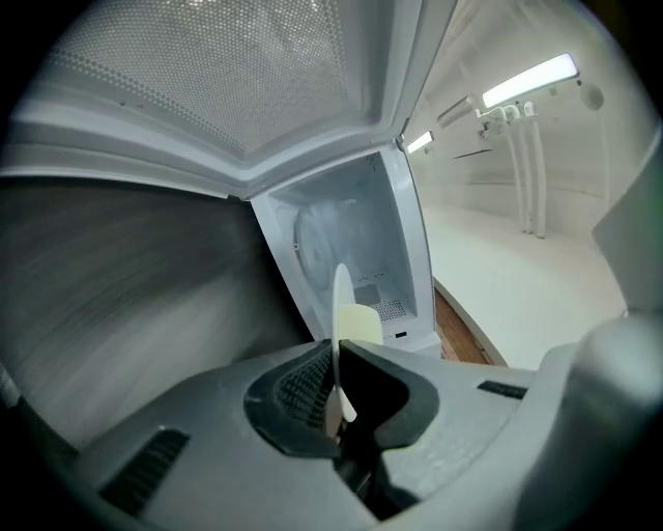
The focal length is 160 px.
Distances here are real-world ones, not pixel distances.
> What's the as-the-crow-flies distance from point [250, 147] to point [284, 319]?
9.9 inches
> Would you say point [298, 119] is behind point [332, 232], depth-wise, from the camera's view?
No
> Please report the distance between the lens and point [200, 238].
5.6 inches
